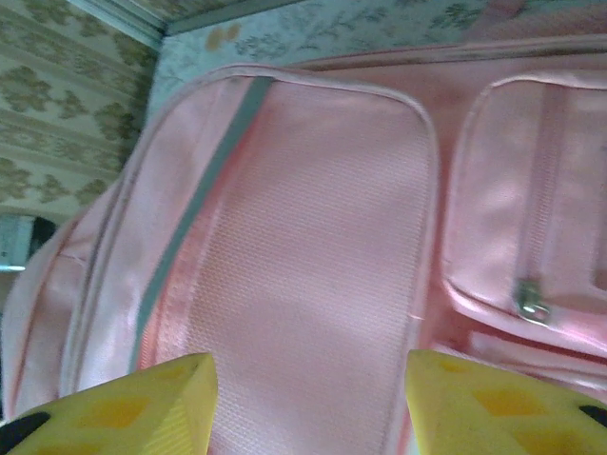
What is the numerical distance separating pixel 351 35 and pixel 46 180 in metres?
0.533

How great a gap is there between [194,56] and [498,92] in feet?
1.640

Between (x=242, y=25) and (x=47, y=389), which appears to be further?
(x=242, y=25)

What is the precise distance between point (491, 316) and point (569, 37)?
0.474 ft

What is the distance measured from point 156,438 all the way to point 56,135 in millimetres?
687

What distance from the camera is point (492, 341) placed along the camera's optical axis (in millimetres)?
170

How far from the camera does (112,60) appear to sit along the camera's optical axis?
64.5 cm

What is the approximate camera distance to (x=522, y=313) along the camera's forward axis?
162 millimetres

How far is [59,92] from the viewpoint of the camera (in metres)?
0.594

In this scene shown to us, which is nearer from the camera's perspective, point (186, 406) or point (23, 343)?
point (186, 406)

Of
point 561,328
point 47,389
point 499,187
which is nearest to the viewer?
point 561,328

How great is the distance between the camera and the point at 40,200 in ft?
1.975

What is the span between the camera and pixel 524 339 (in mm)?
164

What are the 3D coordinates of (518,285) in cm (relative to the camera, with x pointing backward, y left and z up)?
(-16.5, -9.7, -2.6)

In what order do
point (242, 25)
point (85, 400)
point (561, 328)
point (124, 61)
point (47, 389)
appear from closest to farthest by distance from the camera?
point (85, 400), point (561, 328), point (47, 389), point (242, 25), point (124, 61)

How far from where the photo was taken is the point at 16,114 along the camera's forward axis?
55.9 cm

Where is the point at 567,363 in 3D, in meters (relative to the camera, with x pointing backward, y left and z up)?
(-0.151, -0.109, -0.056)

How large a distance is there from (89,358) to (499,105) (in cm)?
26.5

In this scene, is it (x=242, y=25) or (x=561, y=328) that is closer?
(x=561, y=328)

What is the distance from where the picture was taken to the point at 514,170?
0.176 metres

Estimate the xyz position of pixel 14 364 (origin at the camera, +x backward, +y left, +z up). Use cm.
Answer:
(-21.1, 16.5, -7.8)

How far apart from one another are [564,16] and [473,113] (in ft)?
0.245

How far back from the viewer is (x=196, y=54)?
56.2 centimetres
